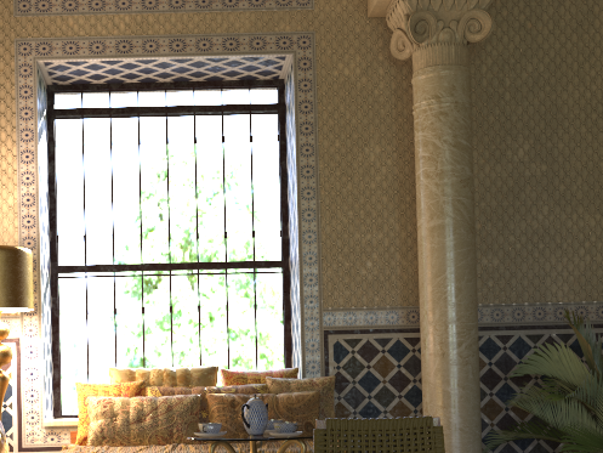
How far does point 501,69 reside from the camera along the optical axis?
12.4 meters

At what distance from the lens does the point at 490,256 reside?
12050mm

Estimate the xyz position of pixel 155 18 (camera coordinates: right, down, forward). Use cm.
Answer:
(-160, -226, 1201)

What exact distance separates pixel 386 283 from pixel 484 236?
1.19 metres

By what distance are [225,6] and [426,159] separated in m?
2.85

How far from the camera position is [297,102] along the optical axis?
12043 mm

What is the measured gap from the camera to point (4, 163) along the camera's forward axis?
11585 mm

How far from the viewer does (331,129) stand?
1204 centimetres

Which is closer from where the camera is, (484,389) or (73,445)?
(73,445)

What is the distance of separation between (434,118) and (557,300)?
8.22 ft

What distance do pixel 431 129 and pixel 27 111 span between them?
4.31m

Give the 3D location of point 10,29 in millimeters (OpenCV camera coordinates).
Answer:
(-3187, -2153, 11812)

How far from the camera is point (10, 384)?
11.2 meters

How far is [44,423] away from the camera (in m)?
11.2

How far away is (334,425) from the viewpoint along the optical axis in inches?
204

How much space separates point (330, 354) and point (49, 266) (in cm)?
341

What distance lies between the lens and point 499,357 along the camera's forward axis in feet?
39.0

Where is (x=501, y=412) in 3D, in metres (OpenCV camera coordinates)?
(2.16, 2.02, 11.81)

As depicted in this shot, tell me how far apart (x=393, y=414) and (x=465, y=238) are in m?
2.08

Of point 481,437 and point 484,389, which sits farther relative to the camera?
point 484,389
